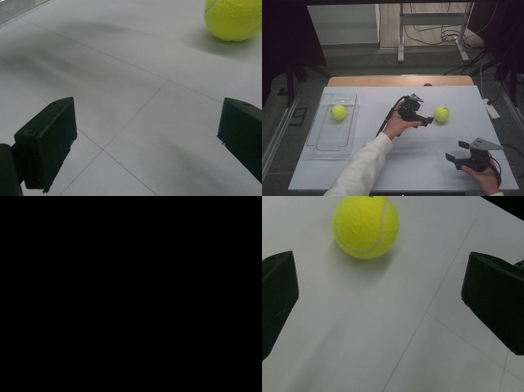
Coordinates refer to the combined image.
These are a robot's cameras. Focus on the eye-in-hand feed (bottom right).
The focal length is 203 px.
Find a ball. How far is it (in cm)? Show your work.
Position in the image: (365, 224)
Edge pixels: (341, 200), (389, 248)
Apparent size = sqrt((389 - 341)^2 + (248 - 200)^2) = 68 px
Physical size ≈ 6.3 cm
Distance = focal length * physical size / apparent size = 203 * 6.3 / 68 = 18.8 cm
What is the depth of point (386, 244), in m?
0.190
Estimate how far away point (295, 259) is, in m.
0.207
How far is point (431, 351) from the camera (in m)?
0.191
